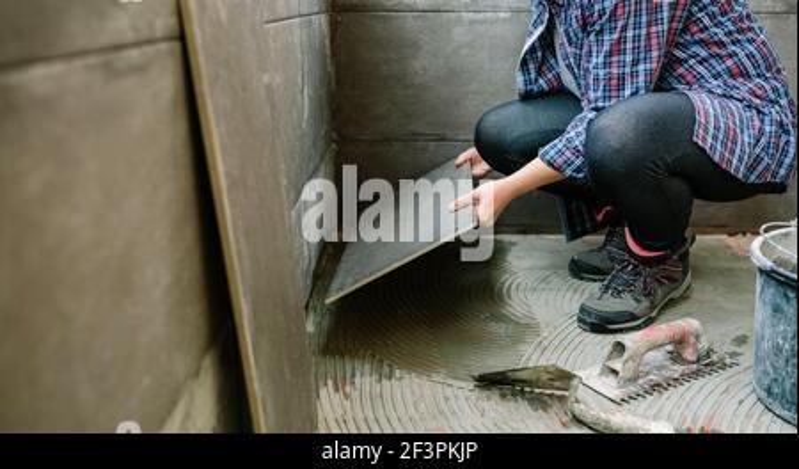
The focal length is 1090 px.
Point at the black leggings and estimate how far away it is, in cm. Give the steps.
Pixel: (624, 160)
Edges: (482, 121), (780, 192)
Size in the image = √((780 − 482)² + (192 − 121)²) = 306 px
Actual size ≈ 56.9 cm
Depth = focal length × actual size / size in the image = 1090 × 56.9 / 306 = 202.7 cm
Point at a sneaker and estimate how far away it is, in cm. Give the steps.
Pixel: (636, 294)
Edges: (579, 325), (689, 256)
Size in the image = √((689 − 579)² + (325 − 256)²) = 130 px
Actual size ≈ 25.2 cm
Depth = focal length × actual size / size in the image = 1090 × 25.2 / 130 = 211.3 cm
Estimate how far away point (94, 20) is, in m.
1.229
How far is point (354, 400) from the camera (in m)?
1.871
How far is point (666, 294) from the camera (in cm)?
216.1
